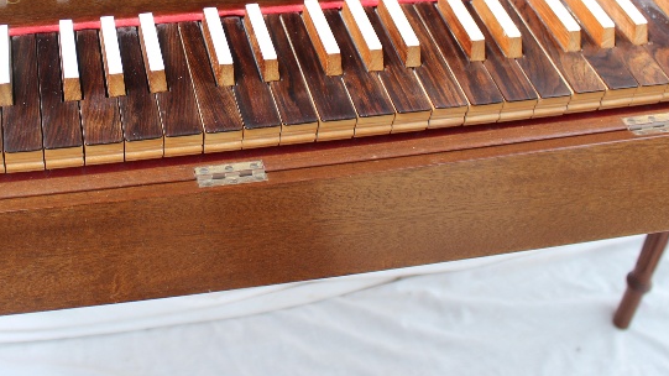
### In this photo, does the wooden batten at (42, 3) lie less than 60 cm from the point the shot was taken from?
No

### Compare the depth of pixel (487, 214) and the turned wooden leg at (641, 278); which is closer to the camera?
Pixel (487, 214)

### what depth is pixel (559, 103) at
About 90.1 cm

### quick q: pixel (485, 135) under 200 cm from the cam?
Yes

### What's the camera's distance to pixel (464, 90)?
About 89.7 cm

